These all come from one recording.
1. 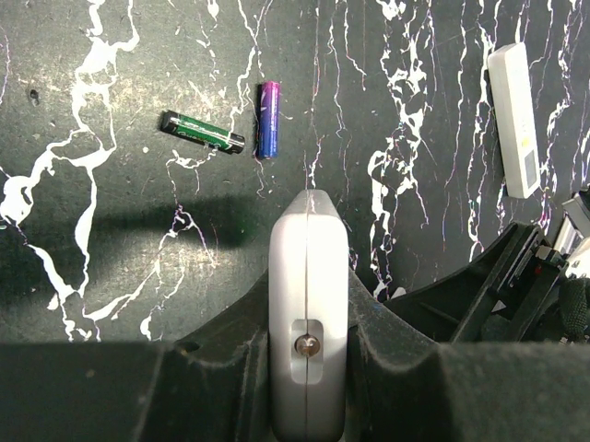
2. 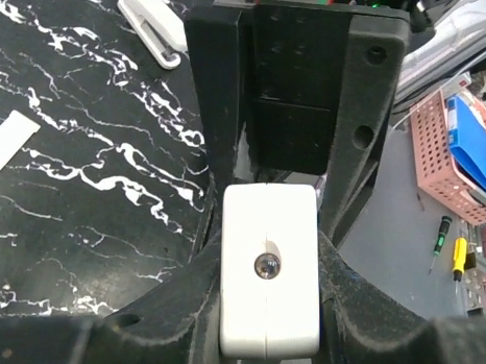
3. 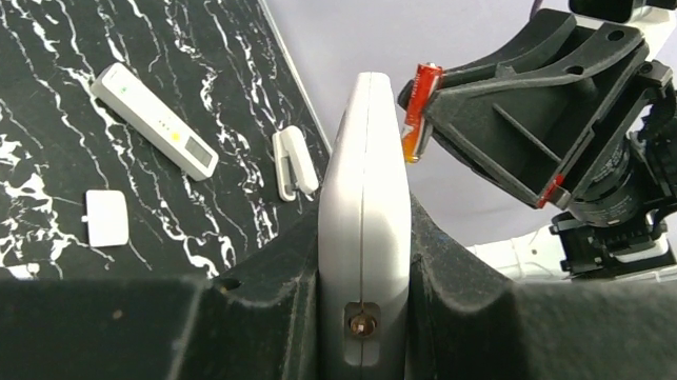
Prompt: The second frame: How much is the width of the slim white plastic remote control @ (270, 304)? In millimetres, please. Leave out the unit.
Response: 20

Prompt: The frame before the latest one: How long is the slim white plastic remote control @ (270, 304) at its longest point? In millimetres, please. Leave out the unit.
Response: 36

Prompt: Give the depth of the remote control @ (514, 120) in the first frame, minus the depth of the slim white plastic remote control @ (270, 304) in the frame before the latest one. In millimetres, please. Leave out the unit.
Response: 281

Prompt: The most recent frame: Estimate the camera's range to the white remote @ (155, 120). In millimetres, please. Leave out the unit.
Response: 462

